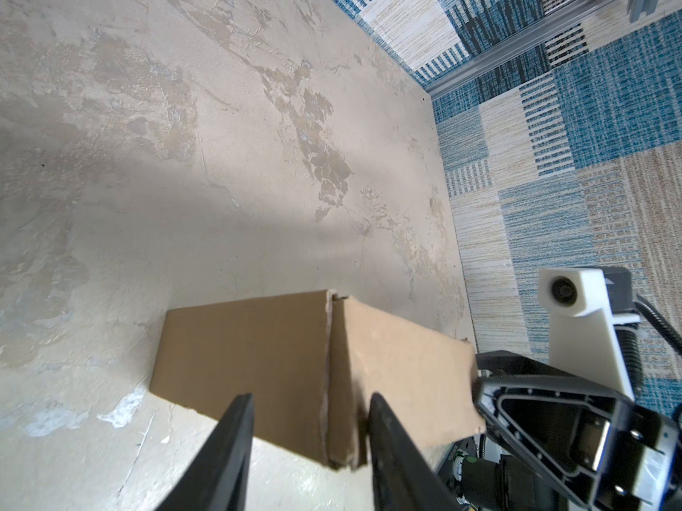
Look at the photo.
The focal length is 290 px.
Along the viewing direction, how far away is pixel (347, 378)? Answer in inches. Looking through the camera, pixel (347, 378) is about 3.7 inches away.
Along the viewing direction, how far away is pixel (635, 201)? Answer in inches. Looking through the camera, pixel (635, 201) is about 24.5 inches away.
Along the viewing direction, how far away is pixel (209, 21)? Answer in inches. Looking through the camera, pixel (209, 21) is about 10.0 inches away.
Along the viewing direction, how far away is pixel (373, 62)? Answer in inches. Looking through the camera, pixel (373, 62) is about 21.0 inches away.
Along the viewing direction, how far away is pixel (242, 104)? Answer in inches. Looking through the camera, pixel (242, 104) is about 10.7 inches away.
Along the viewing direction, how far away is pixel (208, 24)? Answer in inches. Looking through the camera, pixel (208, 24) is about 9.9 inches away.
